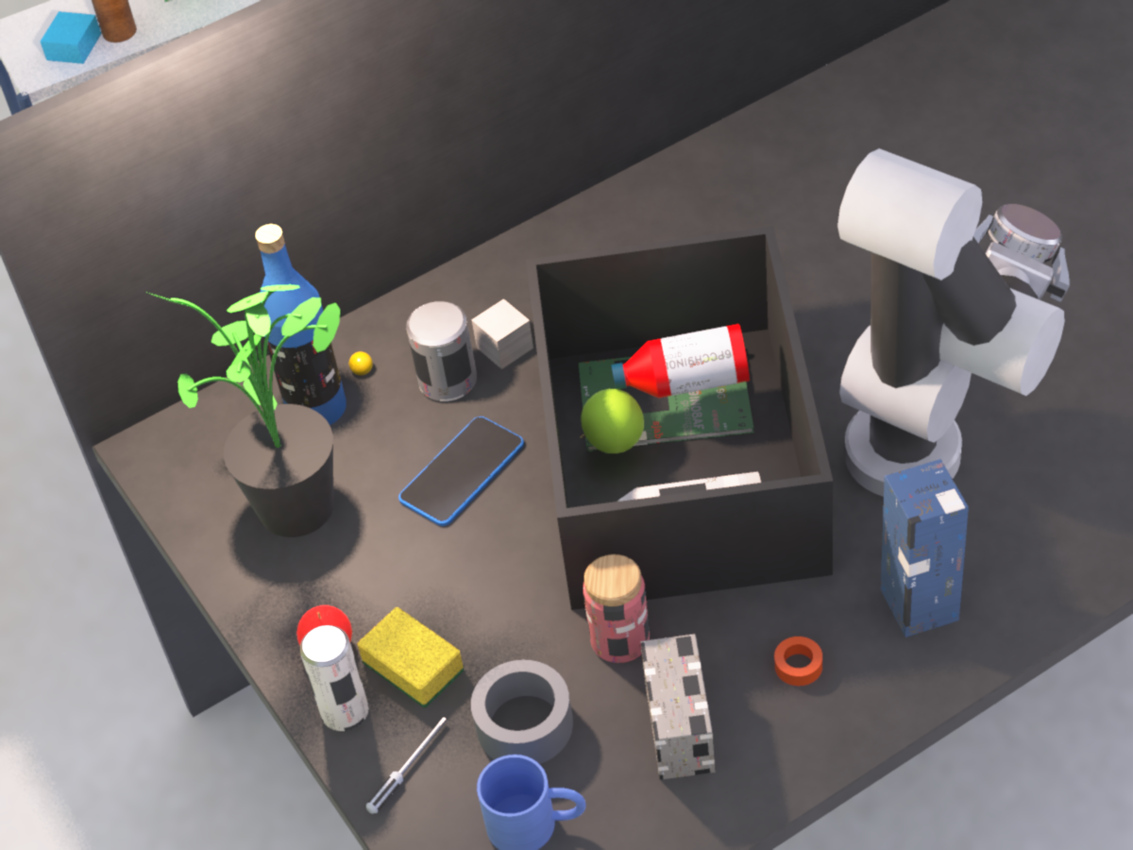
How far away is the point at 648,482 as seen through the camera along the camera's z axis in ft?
8.24

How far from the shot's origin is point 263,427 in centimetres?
247.4

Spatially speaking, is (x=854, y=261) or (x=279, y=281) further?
(x=854, y=261)

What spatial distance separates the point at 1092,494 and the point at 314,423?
2.977 ft

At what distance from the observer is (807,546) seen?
7.734 feet

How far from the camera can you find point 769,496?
228.4 centimetres

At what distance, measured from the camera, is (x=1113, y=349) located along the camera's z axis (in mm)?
2585

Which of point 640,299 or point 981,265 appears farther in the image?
point 640,299

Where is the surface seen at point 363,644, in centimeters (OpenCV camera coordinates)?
(-22.7, 24.4, 235.1)

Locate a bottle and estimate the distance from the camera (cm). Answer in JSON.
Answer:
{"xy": [686, 363], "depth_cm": 246.9}

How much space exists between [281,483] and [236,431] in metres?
0.10

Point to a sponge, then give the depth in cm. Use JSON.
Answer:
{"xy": [411, 656], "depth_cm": 233.4}

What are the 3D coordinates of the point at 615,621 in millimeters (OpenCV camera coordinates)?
(53, 213, 2285)

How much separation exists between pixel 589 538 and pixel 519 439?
292 millimetres

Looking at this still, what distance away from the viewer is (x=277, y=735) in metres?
3.07

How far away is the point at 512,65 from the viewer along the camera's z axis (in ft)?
8.70

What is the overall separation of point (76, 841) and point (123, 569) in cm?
48.2

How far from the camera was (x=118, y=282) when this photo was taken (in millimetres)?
2509
